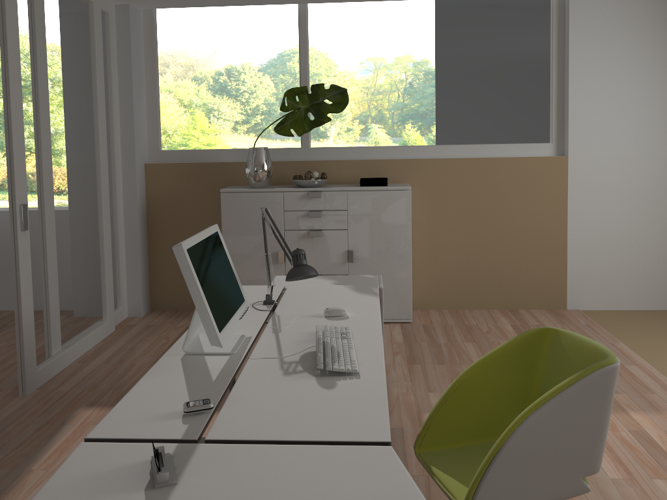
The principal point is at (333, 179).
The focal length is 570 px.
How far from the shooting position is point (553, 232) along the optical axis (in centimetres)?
483

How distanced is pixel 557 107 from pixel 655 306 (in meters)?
1.87

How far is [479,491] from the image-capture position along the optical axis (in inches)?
61.0

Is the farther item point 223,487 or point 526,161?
point 526,161

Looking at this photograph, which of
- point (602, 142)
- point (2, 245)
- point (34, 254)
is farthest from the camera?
point (2, 245)

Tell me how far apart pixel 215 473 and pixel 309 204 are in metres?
3.27

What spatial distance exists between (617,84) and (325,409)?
4.15 m

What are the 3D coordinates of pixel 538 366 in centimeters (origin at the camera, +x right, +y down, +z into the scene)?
(70, 65, 197)

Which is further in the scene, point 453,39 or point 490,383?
point 453,39

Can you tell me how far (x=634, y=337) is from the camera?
13.7 feet

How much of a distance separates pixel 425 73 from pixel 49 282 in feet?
10.8

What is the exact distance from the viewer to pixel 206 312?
1930 mm

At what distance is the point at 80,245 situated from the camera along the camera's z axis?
4.05 m

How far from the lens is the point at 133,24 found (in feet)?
15.7

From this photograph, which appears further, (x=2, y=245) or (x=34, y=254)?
(x=2, y=245)

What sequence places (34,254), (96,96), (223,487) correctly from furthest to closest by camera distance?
(96,96)
(34,254)
(223,487)

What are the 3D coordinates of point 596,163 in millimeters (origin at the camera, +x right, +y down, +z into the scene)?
(2195, -128, 4776)

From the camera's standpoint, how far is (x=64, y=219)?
3842mm

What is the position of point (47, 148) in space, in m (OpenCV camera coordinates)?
(-1.82, -0.20, 3.66)

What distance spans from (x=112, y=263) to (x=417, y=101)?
9.43ft

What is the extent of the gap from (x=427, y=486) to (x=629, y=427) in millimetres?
1181

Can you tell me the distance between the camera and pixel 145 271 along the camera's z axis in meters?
4.99

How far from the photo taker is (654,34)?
184 inches
